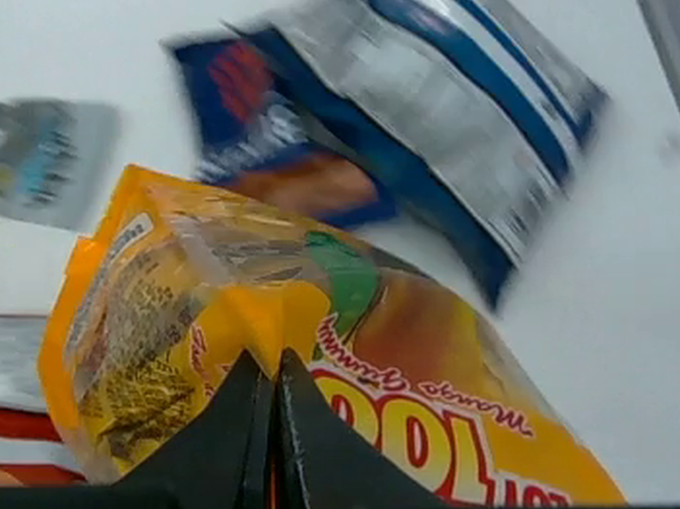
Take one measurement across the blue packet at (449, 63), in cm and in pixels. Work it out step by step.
Actual size: about 12.3 cm
Edge pixels: (357, 158), (509, 3)
Size in the image = sqrt((509 - 357)^2 + (158 - 3)^2) = 217 px
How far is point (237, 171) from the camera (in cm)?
42.0
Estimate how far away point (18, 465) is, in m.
0.35
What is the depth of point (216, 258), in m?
0.17
